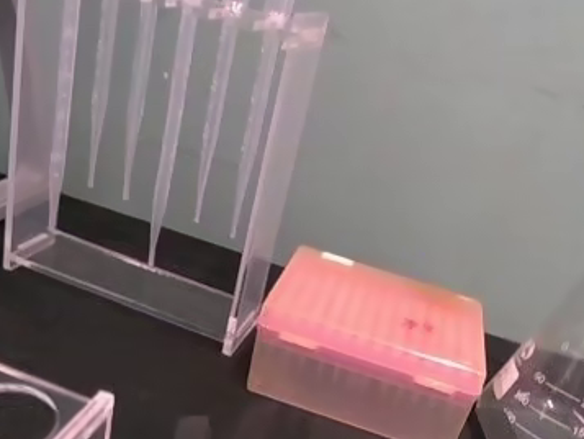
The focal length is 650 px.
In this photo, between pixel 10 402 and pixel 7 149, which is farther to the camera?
pixel 7 149

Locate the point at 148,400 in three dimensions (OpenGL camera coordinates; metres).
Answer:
(-0.071, -0.090, -0.318)

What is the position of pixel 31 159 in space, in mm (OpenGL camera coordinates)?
(-153, 35, -380)

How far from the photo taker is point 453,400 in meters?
0.310

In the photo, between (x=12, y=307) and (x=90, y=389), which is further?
(x=12, y=307)

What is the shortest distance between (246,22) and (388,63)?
0.389 m

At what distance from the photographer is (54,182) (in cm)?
38.9

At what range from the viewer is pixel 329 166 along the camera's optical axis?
0.743m

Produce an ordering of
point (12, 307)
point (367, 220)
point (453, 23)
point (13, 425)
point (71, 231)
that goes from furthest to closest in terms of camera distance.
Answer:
point (367, 220) > point (453, 23) > point (71, 231) > point (12, 307) > point (13, 425)

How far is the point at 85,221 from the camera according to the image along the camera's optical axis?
0.462 metres

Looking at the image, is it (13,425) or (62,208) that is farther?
(62,208)

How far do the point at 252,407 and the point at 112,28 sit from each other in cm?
21.4

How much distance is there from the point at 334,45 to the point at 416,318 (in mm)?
427

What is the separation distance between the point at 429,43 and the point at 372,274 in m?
0.372

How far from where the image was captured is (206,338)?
1.225 feet

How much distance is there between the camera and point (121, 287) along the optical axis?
397 mm

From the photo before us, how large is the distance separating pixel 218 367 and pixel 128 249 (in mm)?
131

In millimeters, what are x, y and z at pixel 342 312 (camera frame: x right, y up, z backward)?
(26, -48, -331)

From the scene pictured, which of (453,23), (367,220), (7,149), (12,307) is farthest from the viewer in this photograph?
(7,149)

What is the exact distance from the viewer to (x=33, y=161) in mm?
381

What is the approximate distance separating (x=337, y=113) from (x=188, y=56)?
1.294 ft

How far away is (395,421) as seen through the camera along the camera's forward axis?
1.058 ft

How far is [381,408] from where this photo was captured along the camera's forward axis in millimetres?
322
